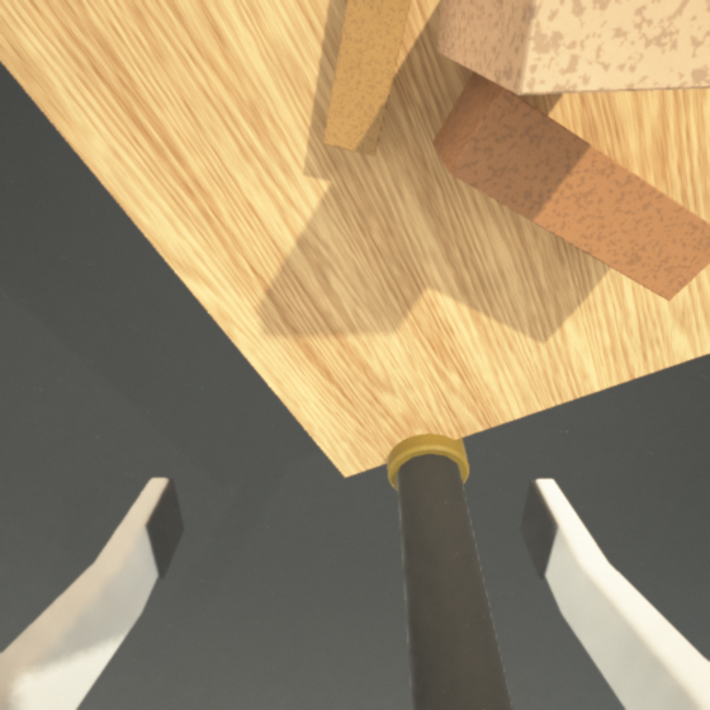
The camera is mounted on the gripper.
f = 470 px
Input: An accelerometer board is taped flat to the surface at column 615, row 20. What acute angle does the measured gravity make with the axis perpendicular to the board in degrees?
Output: 0 degrees.
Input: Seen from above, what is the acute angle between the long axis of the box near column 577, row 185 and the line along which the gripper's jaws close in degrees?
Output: 27 degrees.
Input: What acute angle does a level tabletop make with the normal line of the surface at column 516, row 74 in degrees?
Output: 1 degree.
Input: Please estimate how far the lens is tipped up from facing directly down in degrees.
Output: 36 degrees.
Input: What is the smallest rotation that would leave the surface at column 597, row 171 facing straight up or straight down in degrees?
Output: 0 degrees.
